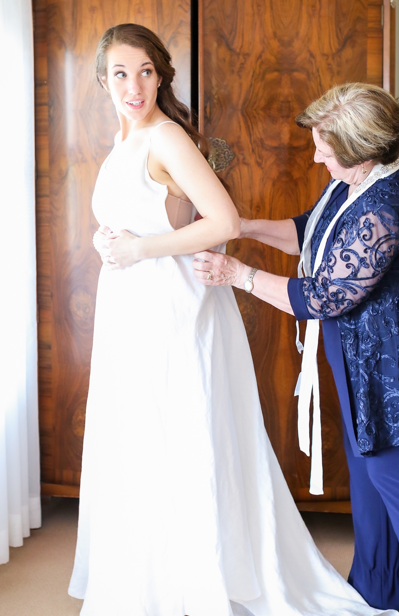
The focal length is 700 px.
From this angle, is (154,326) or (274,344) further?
(274,344)

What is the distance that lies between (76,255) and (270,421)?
0.96 m

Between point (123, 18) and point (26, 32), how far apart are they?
0.36 meters

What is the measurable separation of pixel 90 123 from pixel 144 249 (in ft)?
3.00

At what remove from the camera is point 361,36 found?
2.47 meters

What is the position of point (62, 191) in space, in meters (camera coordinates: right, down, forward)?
(-0.52, -0.45, 2.65)

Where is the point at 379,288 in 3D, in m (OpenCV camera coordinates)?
(0.45, -0.05, 1.77)

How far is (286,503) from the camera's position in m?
2.11

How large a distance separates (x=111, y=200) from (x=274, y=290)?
0.52m

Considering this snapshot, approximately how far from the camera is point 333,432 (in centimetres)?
263

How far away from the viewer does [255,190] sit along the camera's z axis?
252 cm

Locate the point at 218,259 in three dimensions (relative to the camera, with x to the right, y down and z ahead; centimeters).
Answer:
(5, -13, 189)

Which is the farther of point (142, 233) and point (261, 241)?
point (261, 241)

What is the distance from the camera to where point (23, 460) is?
2.59 m

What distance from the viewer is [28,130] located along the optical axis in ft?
8.36

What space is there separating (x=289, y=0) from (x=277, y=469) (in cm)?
160

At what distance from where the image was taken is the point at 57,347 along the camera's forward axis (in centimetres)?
272

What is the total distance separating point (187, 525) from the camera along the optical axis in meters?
1.92

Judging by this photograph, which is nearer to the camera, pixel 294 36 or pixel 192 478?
pixel 192 478

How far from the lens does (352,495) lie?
83.3 inches

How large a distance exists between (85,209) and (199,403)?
1.05 m
